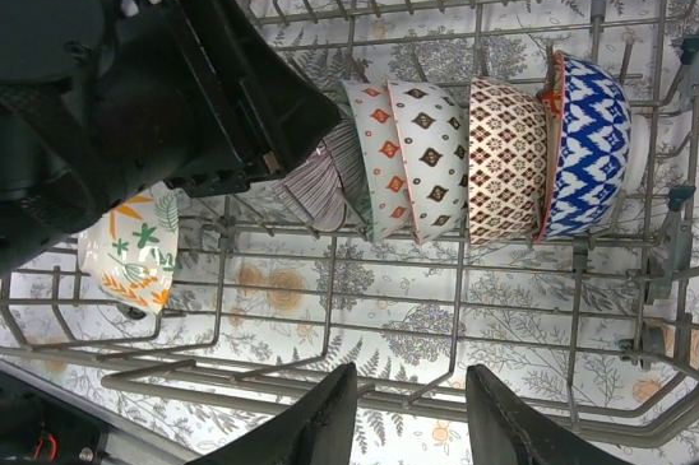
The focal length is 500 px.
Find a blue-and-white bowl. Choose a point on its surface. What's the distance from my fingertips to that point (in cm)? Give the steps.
Where the fingertips would meet: at (410, 357), depth ≈ 14.9 cm
Blue-and-white bowl: at (593, 111), depth ≈ 26.4 cm
Ahead = object depth - fingertip depth = 26.4 - 14.9 = 11.5 cm
Right of the fingertips ≈ 9.7 cm
Down from the fingertips ≈ -11.7 cm
Distance = sqrt(ahead^2 + right^2 + down^2) = sqrt(11.5^2 + 9.7^2 + (-11.7)^2) = 19.1 cm
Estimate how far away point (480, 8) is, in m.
0.423
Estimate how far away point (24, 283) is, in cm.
55.3
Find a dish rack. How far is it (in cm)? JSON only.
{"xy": [651, 302], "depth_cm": 37.5}
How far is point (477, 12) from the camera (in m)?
0.423
